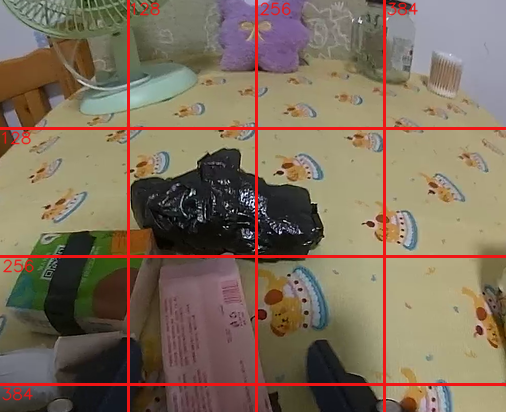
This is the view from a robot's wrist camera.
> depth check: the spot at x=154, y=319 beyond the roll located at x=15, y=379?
Yes.
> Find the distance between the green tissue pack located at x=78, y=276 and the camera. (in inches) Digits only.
4.8
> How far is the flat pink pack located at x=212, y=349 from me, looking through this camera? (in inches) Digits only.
4.5
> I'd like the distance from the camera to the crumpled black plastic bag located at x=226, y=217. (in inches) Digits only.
5.7
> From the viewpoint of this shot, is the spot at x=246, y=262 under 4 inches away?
No.
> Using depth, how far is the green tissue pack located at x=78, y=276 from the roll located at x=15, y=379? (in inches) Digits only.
2.2
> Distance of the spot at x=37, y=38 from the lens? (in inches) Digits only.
18.8
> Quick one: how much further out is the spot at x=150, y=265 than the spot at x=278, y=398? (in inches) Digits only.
1.4
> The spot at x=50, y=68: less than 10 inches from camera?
No.
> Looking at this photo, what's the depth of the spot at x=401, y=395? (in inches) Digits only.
4.0
